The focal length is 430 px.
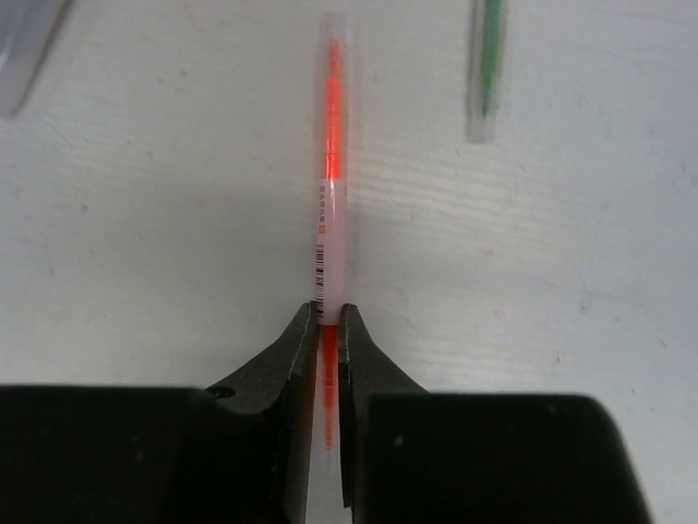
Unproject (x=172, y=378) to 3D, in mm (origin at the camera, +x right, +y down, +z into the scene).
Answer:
(-64, 40, 154)

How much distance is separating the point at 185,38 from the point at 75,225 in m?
0.075

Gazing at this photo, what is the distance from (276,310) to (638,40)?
15.4 centimetres

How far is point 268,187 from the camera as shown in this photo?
148 mm

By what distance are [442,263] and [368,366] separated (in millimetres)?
70

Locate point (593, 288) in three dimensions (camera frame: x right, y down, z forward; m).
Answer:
(0.087, 0.007, 0.150)

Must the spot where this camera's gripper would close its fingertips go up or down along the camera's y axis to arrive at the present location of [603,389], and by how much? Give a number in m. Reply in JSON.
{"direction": "down", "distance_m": 0.027}

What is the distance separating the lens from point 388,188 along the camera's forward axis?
5.81 inches

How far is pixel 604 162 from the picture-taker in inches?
5.76

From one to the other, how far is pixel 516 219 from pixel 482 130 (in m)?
0.033

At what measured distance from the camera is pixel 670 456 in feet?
0.508

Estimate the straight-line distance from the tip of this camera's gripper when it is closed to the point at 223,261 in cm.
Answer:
4.3

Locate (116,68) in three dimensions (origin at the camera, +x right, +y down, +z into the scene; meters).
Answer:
(-0.080, -0.069, 0.145)

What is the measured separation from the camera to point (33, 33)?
136 mm

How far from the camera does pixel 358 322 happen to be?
0.406ft

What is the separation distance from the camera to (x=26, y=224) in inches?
5.88

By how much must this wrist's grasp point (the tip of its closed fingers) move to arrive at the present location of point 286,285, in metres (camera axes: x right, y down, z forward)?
(-0.016, -0.011, 0.001)

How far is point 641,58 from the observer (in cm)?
14.3

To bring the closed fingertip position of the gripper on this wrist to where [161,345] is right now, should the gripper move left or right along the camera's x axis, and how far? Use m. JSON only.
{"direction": "left", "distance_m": 0.061}

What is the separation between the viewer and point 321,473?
15.7 centimetres

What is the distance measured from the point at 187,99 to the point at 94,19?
0.134 feet

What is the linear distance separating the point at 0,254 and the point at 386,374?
0.490ft
